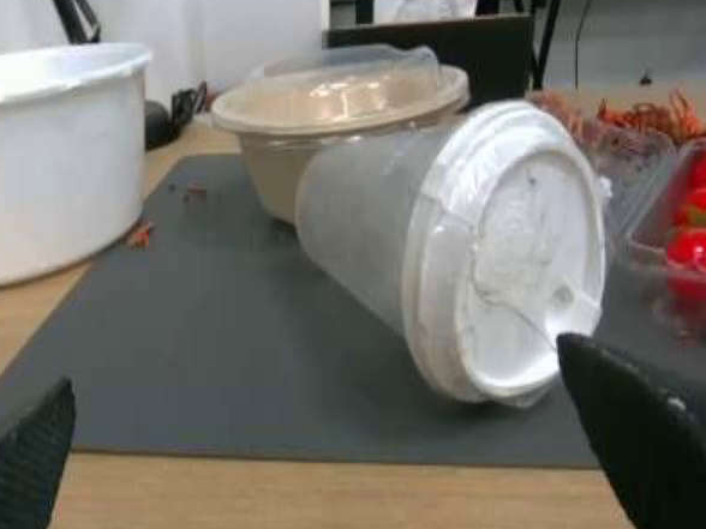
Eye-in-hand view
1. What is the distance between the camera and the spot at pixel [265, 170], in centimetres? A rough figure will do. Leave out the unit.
39
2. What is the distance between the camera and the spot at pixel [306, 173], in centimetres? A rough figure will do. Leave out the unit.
34
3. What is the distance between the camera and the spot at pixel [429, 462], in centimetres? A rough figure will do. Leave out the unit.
23
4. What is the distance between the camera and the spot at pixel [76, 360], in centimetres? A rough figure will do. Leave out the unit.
28
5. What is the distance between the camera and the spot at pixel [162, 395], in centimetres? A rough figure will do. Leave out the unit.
26
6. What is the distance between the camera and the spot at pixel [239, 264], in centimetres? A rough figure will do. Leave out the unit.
37
